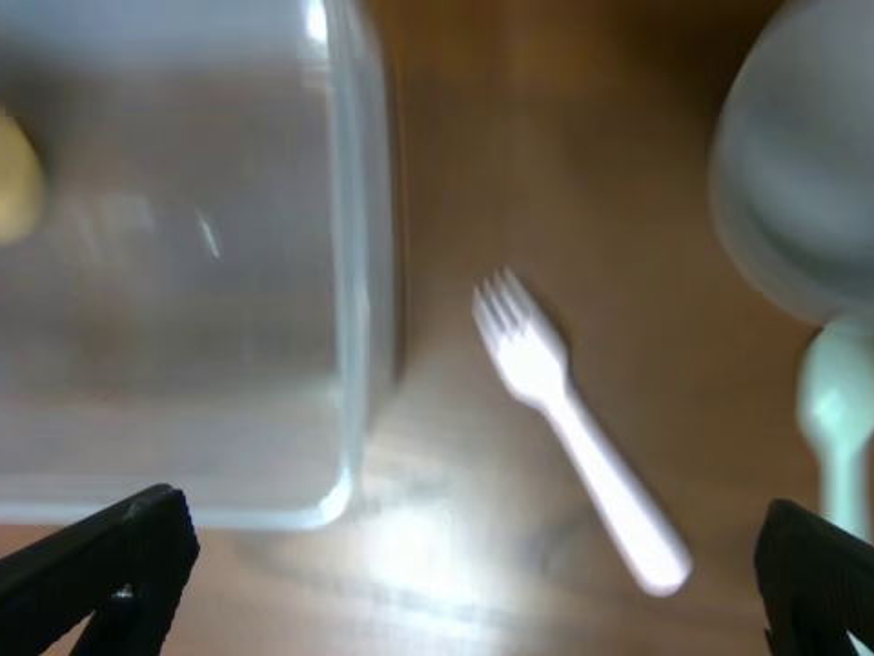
Q1. Is the gripper going to be short of the slim white plastic fork at (521, 339) even after moving 6.7 cm in the direction it points? Write 1 for yes and 0 for no.
A1. 1

Q2. How far sideways must you move the gripper to be aligned with the slim white plastic fork at (521, 339) in centimeters?
A2. right 2.4 cm

